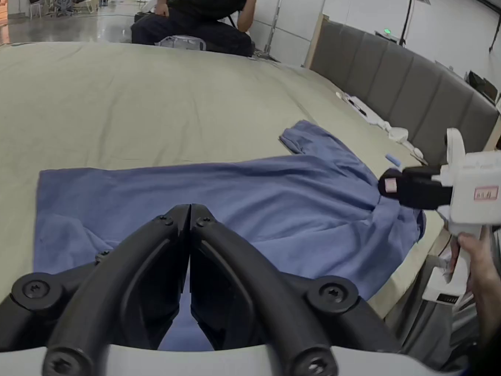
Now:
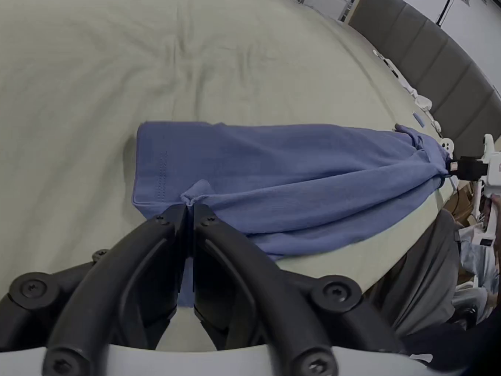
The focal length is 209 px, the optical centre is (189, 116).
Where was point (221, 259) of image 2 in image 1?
on the gripper
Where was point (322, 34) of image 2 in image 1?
[271, 96]
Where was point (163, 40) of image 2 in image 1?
[71, 159]
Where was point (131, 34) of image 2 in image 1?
[45, 153]
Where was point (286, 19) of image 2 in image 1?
[228, 90]
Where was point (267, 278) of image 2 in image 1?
on the gripper
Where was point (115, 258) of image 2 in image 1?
on the gripper
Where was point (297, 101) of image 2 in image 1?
hidden
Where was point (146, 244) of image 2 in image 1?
on the gripper
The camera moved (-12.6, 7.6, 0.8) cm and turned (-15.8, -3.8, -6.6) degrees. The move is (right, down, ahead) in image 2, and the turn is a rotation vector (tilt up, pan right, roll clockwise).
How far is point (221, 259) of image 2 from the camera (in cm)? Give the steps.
In image 1: it moves with the camera, so can't triangulate
Estimated depth ≈ 6.4 cm
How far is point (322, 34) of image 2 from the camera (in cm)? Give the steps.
In image 1: (271, 96)
Lens distortion: too large to triangulate
Estimated depth ≈ 57.6 cm
